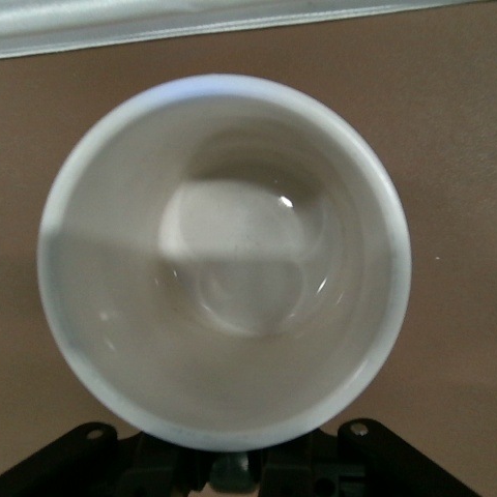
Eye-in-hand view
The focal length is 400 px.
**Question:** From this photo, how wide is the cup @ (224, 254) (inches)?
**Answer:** 3.9 inches

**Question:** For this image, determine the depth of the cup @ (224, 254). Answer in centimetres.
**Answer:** 17.8 centimetres

